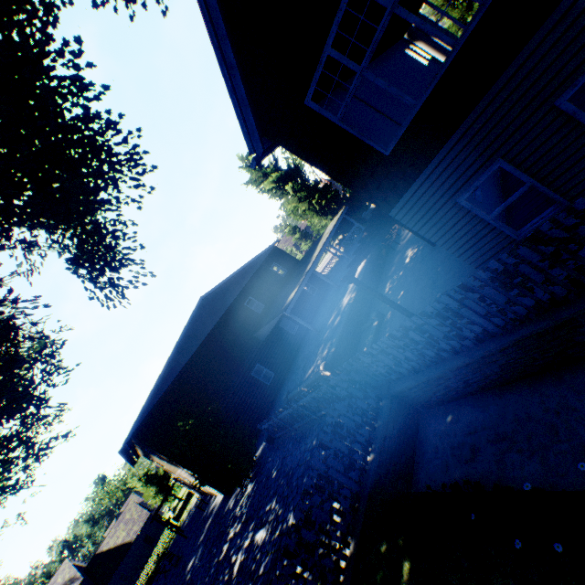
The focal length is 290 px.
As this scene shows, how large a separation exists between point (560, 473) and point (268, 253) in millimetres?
26771

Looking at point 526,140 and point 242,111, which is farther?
point 242,111

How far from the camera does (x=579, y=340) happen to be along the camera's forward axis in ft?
14.7

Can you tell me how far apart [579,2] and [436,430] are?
766cm

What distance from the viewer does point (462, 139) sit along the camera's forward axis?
17.9 feet

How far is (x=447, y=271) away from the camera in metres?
10.6

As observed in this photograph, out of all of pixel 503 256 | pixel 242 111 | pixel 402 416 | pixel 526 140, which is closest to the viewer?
pixel 503 256

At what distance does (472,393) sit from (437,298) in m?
4.51

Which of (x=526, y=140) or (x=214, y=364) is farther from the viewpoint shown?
(x=214, y=364)

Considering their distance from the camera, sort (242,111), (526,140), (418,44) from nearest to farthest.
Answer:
(526,140) → (242,111) → (418,44)

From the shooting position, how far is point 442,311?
5.29 meters

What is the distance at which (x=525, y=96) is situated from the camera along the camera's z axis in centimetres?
476

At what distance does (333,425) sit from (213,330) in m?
17.7

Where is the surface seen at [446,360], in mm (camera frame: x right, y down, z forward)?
(3207, 1418, 6090)

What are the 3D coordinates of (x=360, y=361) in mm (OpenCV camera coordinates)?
(1722, 1746, 7398)

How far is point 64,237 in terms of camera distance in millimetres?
13281

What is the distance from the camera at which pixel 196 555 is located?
17.3 metres

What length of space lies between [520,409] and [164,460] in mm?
20669

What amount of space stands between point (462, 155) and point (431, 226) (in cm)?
160

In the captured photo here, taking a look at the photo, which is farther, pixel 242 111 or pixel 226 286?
pixel 226 286

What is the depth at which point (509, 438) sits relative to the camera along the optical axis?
200 inches

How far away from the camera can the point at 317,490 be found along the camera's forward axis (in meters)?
5.89

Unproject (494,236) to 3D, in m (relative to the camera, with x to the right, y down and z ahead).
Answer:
(4.42, -1.23, 6.41)
